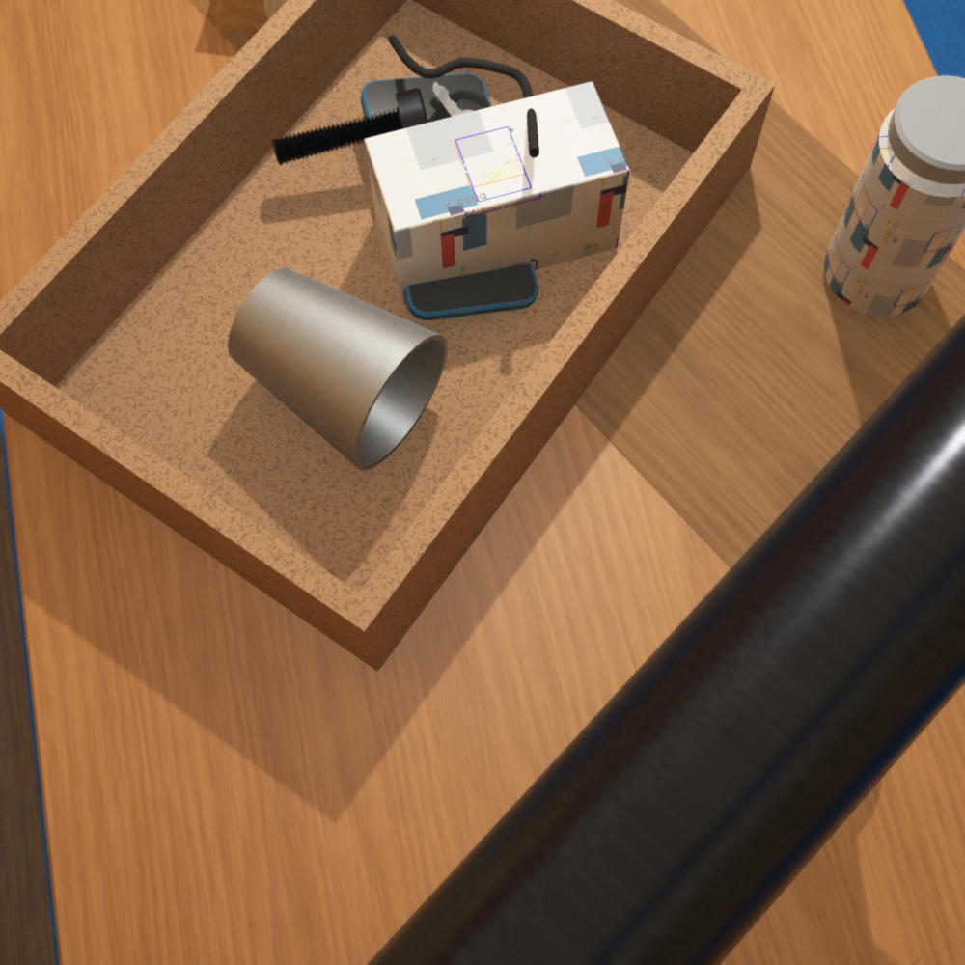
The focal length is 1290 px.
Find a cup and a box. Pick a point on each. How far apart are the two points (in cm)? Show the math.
Cup: pixel (338, 363), depth ≈ 64.7 cm
Box: pixel (497, 190), depth ≈ 68.6 cm
Offset in the image plane ≈ 12.4 cm
Depth offset = 68.6 − 64.7 = 3.9 cm
Total distance = √(offset in the image plane² + depth offset²) = √(12.4² + 3.9²) = 13.0 cm
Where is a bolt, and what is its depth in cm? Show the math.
Pixel: (350, 132)
Edges: (274, 150), (423, 104)
Span in the image = √((423 − 274)² + (150 − 104)²) = 156 px
Actual span ≈ 9.0 cm
Depth = focal length × actual span / span in the image = 1290 × 9.0 / 156 = 74.4 cm
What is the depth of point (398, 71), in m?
0.81
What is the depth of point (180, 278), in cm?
75.5
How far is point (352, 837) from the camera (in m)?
0.64
